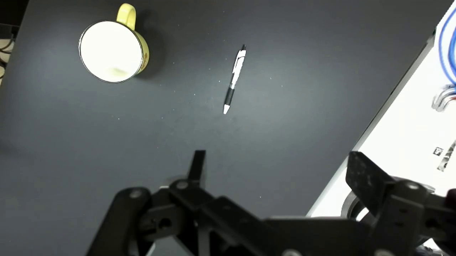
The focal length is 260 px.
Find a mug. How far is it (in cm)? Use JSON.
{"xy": [113, 45], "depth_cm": 40.6}
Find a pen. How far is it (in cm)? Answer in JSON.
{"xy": [241, 53], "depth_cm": 51.1}
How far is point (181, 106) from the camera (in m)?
0.532
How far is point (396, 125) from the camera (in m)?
0.603
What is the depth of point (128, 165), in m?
0.557
